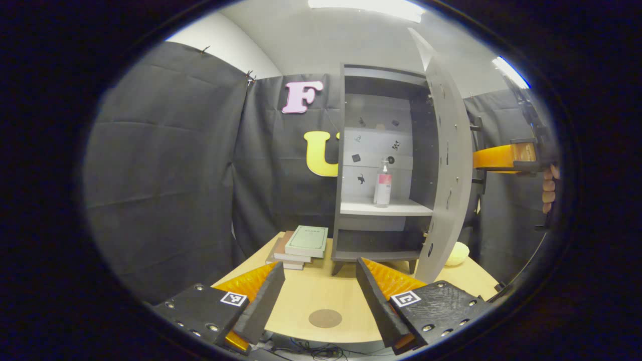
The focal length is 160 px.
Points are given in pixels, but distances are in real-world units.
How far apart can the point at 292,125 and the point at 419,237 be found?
3.500 ft

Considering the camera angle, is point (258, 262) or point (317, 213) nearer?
point (258, 262)

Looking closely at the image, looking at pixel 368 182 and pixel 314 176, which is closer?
pixel 368 182

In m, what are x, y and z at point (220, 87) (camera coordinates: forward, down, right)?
(0.804, -0.797, -0.738)

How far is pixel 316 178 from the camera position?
1017 millimetres

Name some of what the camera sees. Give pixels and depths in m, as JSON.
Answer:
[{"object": "table", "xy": [311, 291], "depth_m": 0.487}]

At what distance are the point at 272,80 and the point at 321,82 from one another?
0.432 meters

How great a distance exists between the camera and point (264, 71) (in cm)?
182.1

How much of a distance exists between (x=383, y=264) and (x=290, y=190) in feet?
2.496

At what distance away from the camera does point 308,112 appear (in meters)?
1.039

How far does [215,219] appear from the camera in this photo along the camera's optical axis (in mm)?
853

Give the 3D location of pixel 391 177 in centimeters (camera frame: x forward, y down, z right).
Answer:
(58.0, -2.4, 27.6)

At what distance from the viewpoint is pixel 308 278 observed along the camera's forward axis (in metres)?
0.574

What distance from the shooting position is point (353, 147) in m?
0.803

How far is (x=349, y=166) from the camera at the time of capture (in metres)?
0.814

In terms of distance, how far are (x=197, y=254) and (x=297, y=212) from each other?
76.7 cm

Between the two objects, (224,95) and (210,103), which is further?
(224,95)

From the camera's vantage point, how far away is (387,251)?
56.5 centimetres
